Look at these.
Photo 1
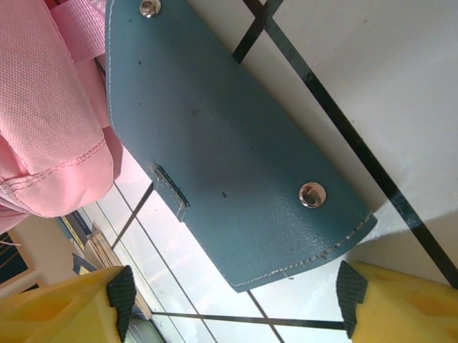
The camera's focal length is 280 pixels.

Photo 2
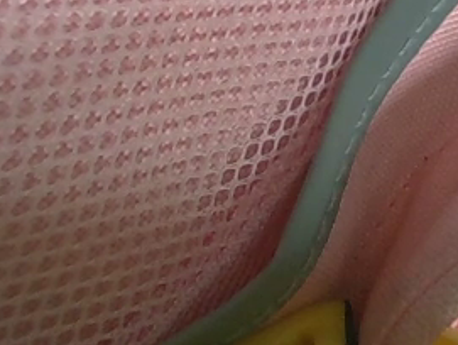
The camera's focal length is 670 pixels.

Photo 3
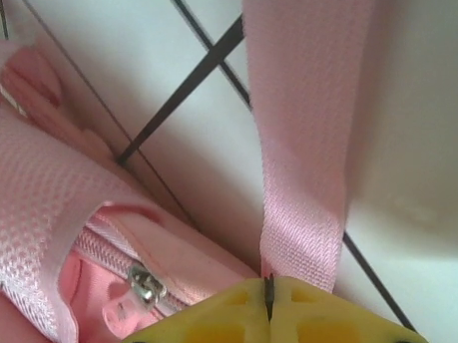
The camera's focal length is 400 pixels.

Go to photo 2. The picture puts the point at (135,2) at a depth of eight centimetres.
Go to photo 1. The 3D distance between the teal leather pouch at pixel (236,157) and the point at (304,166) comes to two centimetres.
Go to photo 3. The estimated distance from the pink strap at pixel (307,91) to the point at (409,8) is three centimetres.
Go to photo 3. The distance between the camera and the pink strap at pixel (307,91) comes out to eight centimetres.
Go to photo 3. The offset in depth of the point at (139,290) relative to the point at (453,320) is four centimetres.
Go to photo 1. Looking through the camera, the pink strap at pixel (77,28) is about thirteen centimetres away.
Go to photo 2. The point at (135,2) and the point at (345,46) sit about three centimetres from each other.
